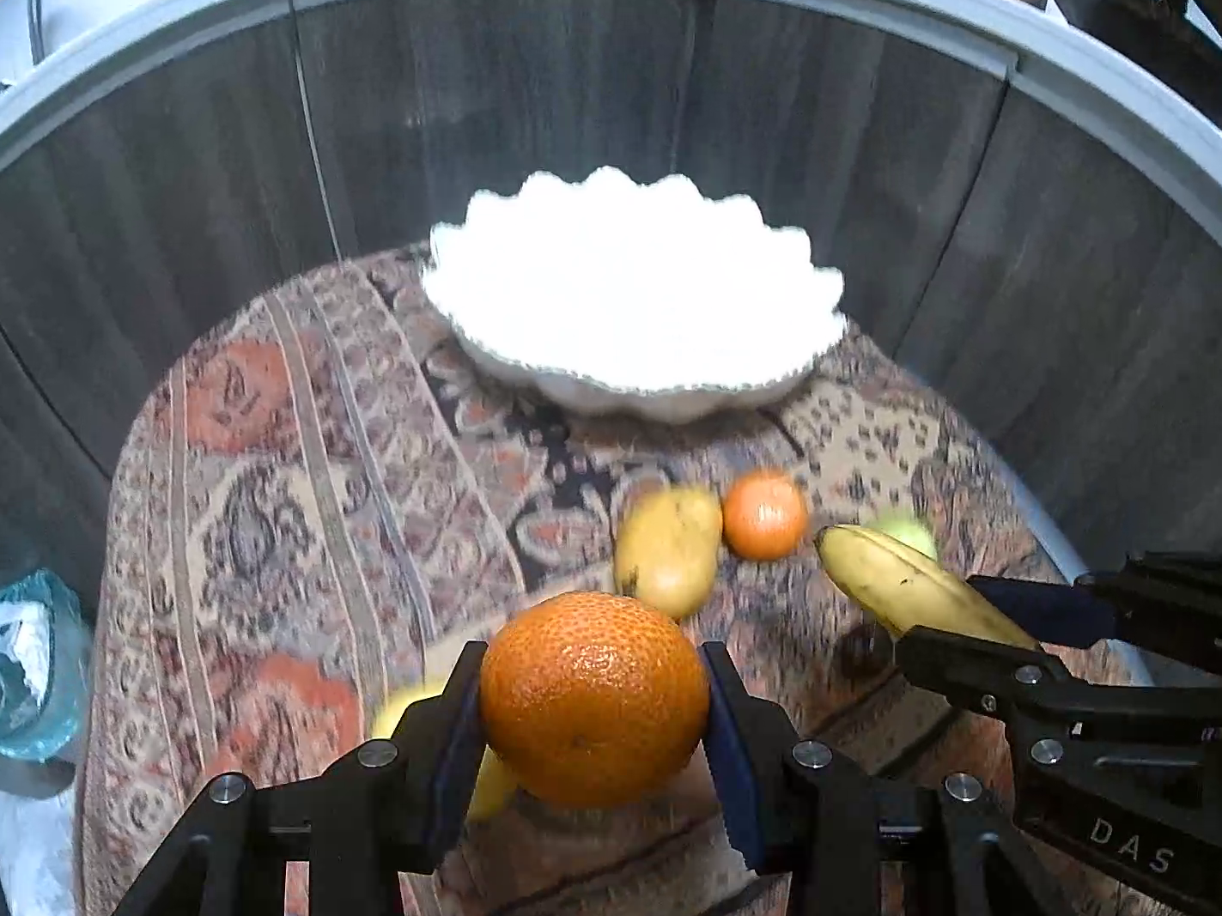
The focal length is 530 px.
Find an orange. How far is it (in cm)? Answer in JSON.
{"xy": [592, 687], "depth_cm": 9.1}
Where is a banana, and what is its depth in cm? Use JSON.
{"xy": [888, 579], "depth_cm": 12.5}
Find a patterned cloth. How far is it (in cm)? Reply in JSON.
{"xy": [334, 508], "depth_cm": 27.1}
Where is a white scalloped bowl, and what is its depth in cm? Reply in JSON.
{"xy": [606, 292], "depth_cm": 38.4}
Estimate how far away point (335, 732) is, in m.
0.206
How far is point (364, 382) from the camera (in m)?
0.326
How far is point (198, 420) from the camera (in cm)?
30.2
